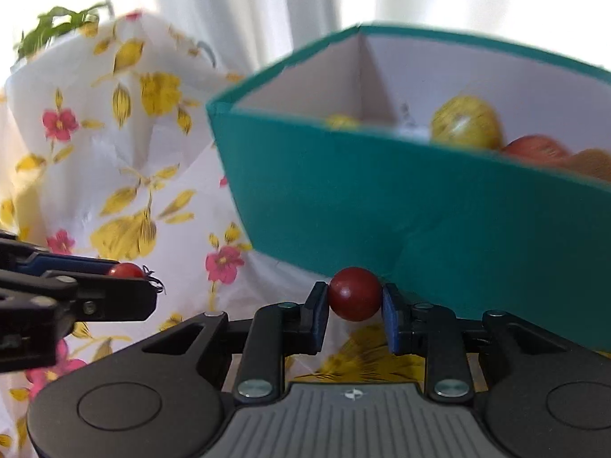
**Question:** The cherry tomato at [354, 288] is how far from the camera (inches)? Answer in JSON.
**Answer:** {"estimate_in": 4.6}

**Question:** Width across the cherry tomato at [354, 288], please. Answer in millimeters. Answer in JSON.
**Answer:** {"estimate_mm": 20}

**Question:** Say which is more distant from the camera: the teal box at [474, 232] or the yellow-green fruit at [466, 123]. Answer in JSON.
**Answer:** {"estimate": "yellow-green fruit"}

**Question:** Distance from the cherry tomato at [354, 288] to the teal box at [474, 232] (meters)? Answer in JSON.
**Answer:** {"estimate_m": 0.055}

